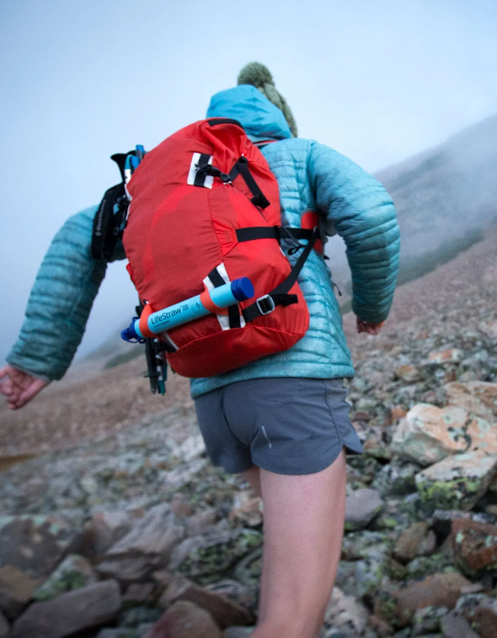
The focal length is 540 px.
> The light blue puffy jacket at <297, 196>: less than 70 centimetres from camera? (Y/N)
N
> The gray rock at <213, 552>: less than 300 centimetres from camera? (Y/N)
Y
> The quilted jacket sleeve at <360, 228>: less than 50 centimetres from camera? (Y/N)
N
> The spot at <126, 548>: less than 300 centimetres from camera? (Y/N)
Y
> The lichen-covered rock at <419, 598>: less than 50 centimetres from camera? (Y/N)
N
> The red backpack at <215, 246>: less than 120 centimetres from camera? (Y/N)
Y
